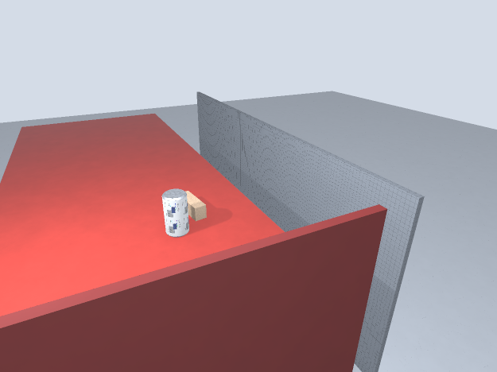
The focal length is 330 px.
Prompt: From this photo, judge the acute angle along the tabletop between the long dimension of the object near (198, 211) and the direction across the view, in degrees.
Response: 54°.

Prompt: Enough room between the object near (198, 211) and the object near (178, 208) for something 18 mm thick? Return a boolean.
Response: True

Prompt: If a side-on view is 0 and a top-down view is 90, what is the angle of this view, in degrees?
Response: 26°.

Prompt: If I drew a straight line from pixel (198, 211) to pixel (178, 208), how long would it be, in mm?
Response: 115 mm.

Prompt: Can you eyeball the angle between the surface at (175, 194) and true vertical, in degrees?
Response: 89°.

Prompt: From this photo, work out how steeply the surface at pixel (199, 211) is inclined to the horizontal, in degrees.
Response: 89°.

